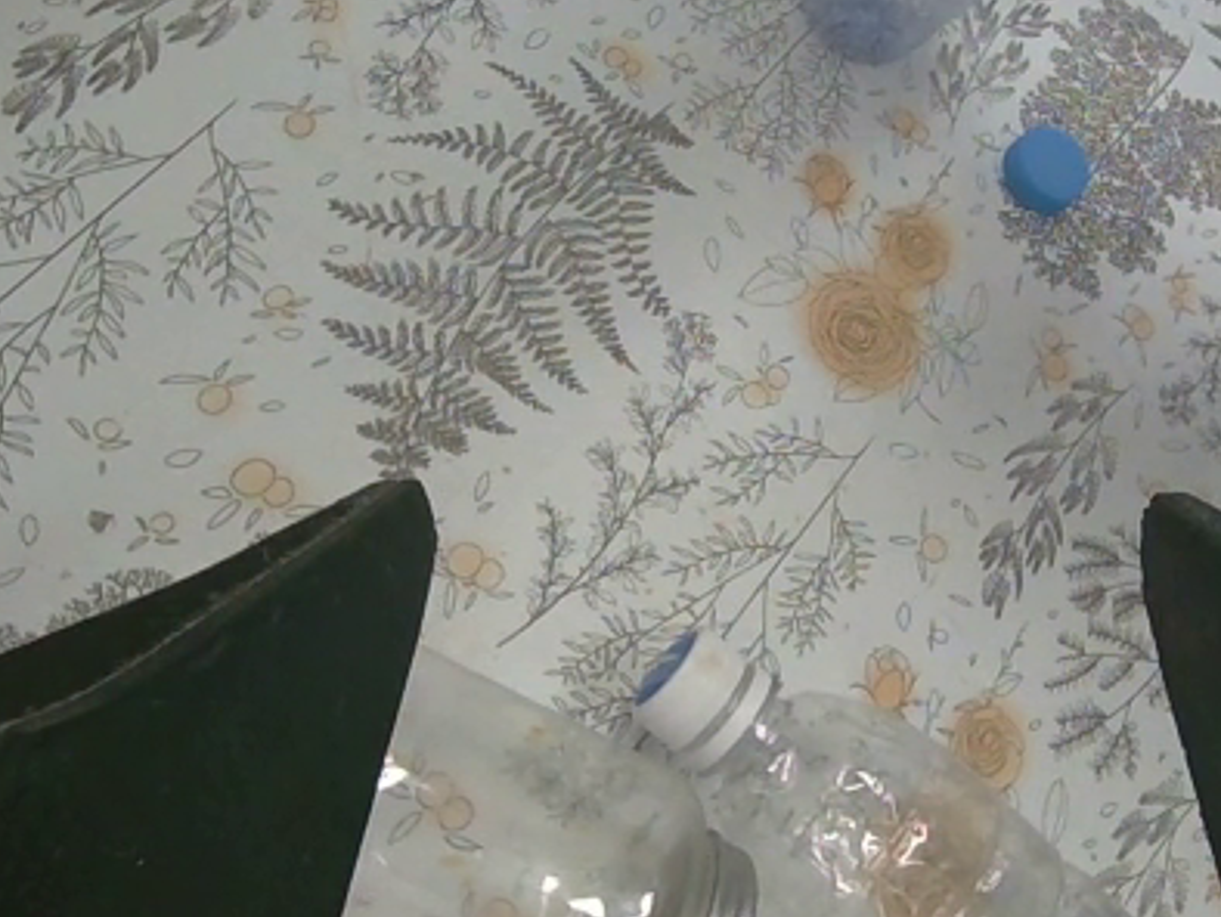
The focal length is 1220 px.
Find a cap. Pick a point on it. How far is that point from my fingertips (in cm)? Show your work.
Where the fingertips would meet: pixel (782, 518), depth ≈ 14.9 cm
Cap: pixel (1049, 171), depth ≈ 45.9 cm
Ahead = object depth − fingertip depth = 45.9 − 14.9 = 31.0 cm
Right of the fingertips ≈ 9.8 cm
Down from the fingertips ≈ -9.3 cm
Total distance = √(ahead² + right² + down²) = √(31.0² + 9.8² + (-9.3)²) = 33.8 cm
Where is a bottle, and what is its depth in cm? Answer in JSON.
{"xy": [912, 884], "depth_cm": 35.6}
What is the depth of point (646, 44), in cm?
41.8
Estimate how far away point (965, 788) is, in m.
0.35
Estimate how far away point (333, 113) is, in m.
0.36
